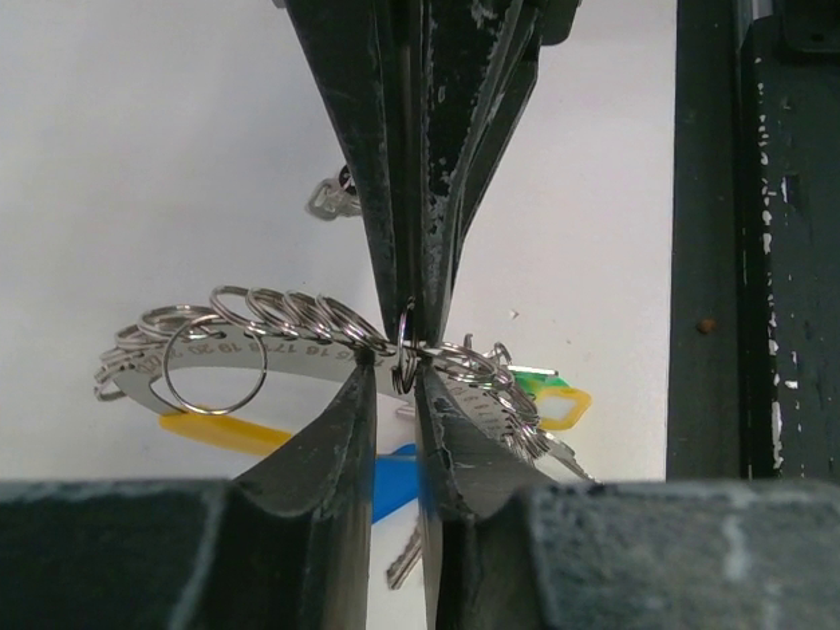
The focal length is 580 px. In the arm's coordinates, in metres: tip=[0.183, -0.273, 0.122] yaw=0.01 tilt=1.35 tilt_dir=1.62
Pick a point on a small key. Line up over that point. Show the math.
Small key: at (407, 559)
Where the gripper would land: (394, 380)
Error right in the image ≈ -0.013 m (as if seen from straight overhead; perspective puts the point's pixel right of the landing spot)
Error up in the image ≈ -0.036 m
Image right, in the arm's axes = (cos(yaw), sin(yaw)) = (cos(0.01), sin(0.01)) = (1.000, 0.010)
Image up, in the arm's axes = (-sin(yaw), cos(yaw)) = (-0.010, 1.000)
Move = error right × image right + error up × image up = -0.013 × (1.000, 0.010) + (-0.036) × (-0.010, 1.000) = (-0.013, -0.036) m
New position = tip + move = (0.183, -0.273) + (-0.013, -0.036) = (0.170, -0.309) m
Length of the move = √((-0.013)² + (-0.036)²) = 0.038 m
Already lined up (within 0.02 m)? 0.038 ≥ 0.02, so no
